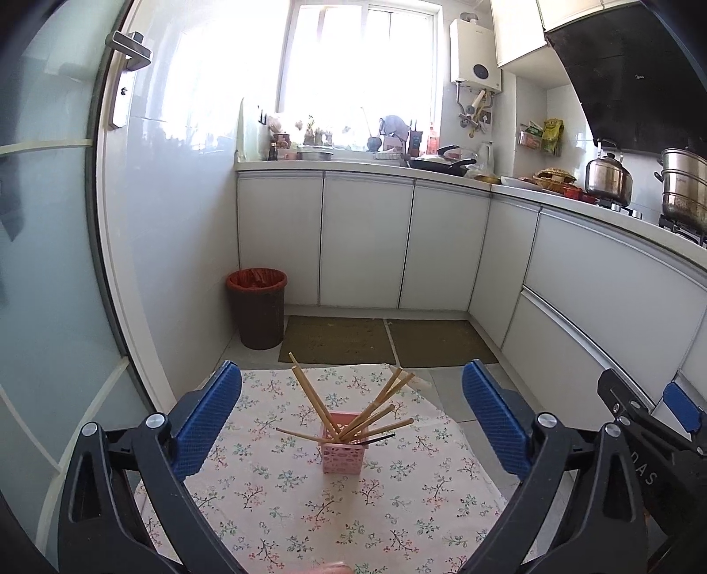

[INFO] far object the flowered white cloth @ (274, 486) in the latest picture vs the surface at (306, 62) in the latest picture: The surface at (306, 62) in the latest picture.
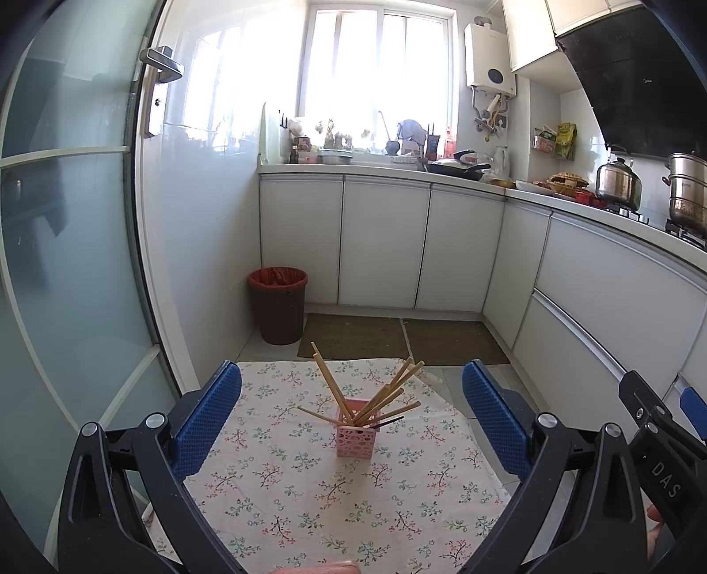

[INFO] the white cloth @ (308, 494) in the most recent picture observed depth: 14.5 inches.
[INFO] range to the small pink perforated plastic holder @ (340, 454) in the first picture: 14.9 inches.
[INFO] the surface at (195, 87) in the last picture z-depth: 20.1 inches.
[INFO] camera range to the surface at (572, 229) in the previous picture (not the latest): 25.5 inches.
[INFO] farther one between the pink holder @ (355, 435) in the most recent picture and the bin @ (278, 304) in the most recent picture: The bin.
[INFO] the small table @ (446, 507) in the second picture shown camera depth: 13.4 inches.
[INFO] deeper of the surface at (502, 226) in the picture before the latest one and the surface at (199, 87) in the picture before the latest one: The surface at (502, 226) in the picture before the latest one.
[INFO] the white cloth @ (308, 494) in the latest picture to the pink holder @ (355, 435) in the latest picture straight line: 5.6 inches.
